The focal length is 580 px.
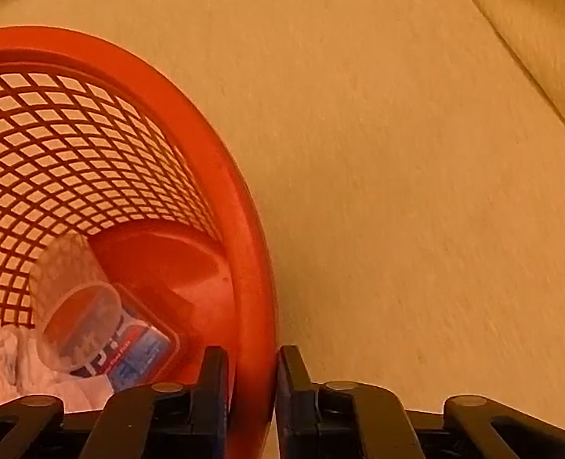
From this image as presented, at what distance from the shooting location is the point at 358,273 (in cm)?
35.9

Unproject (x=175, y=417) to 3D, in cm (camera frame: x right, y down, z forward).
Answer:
(-1.8, 3.2, 9.5)

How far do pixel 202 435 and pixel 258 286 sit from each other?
4.4 cm

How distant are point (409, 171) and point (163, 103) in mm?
268

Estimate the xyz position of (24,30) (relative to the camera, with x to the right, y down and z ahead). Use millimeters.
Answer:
(-74, -58, 152)

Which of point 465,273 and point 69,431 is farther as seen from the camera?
point 465,273

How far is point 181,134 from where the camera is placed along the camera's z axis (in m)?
0.139

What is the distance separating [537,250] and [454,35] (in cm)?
17.8

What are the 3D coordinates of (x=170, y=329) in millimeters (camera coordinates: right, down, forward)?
(-52, 47, 268)

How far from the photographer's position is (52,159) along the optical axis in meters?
0.210

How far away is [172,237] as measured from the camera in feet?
0.892

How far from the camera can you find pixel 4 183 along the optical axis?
21.5 cm

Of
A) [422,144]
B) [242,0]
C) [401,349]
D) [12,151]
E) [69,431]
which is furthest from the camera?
[242,0]

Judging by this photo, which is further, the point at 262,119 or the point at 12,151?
the point at 262,119

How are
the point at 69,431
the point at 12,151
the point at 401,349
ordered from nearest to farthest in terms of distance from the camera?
the point at 69,431
the point at 12,151
the point at 401,349

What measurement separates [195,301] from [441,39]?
0.287m

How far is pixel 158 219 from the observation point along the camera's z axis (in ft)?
0.876

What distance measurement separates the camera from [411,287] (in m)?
0.355

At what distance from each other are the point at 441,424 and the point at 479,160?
32.7cm

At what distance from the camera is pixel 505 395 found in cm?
33.0

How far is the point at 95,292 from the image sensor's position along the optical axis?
0.261 metres
